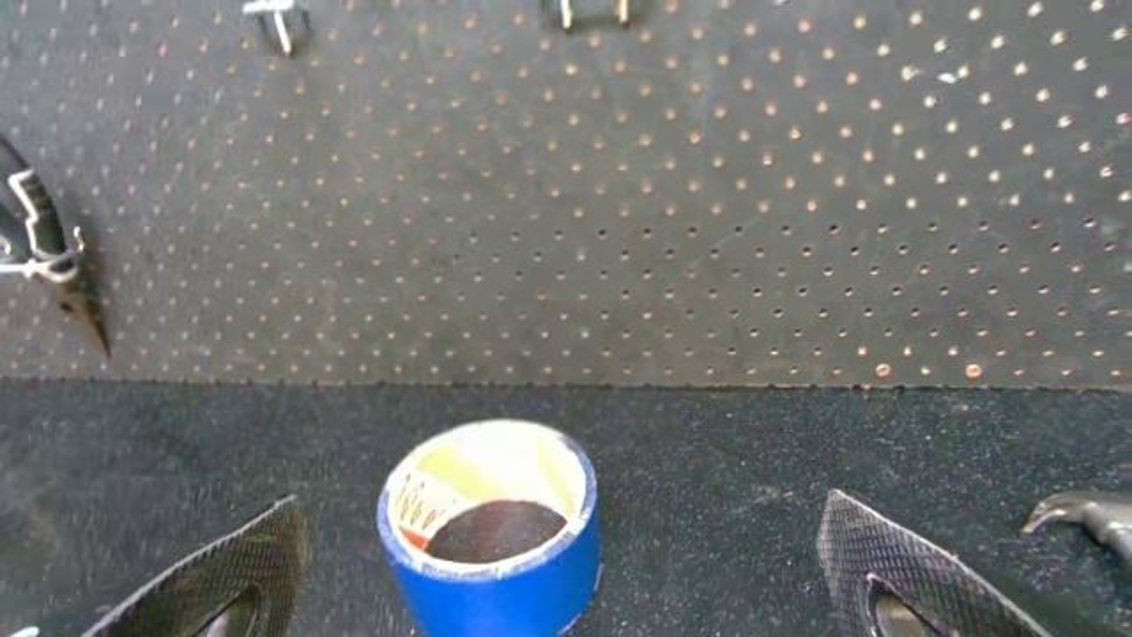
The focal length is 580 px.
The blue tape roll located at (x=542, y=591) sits 22 centimetres from the camera.
